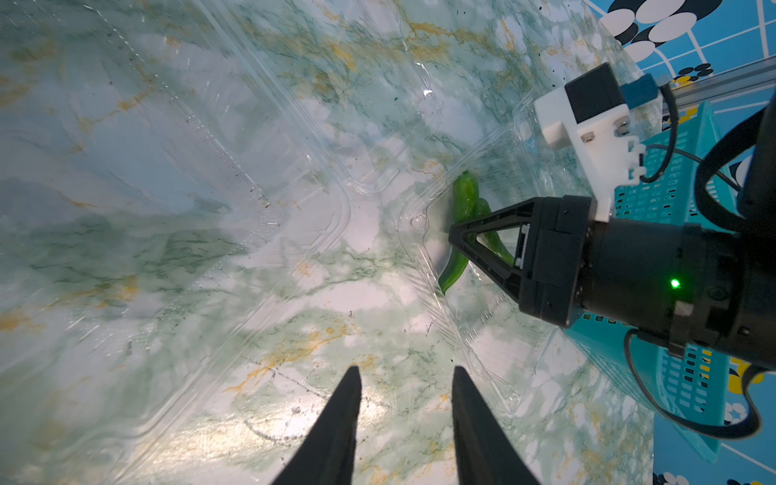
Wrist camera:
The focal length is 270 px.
Along the gripper's pointing direction, the small green pepper seen at column 464, row 186 lies ahead of the fingertips by 16.9 centimeters.
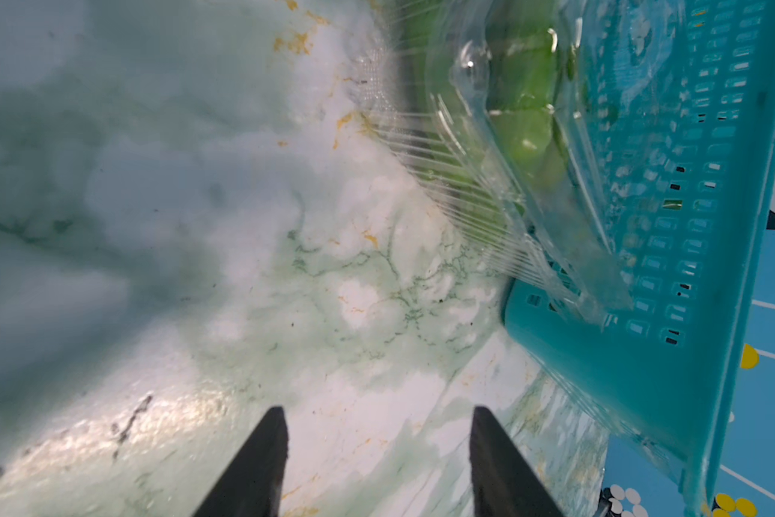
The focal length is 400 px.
Along the gripper's pointing direction, the teal basket seen at column 649, row 368 lies ahead of the fingertips by 6.2 centimeters.
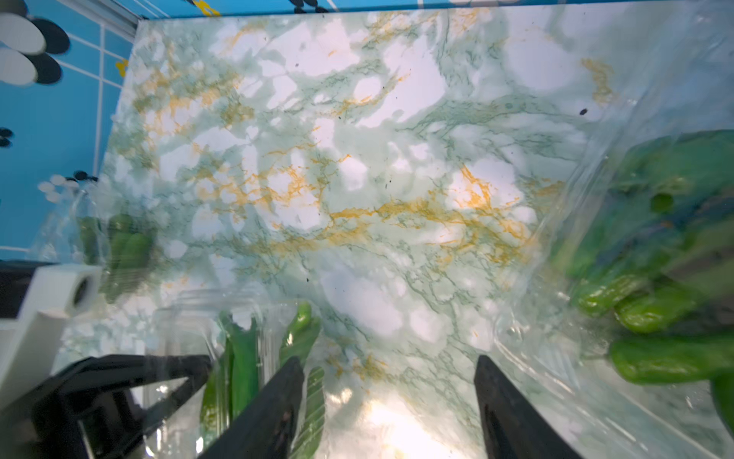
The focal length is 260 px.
Along the gripper's pointing direction, the pepper seen at column 648, row 359 lies ahead of the fingertips by 2.2 centimeters.
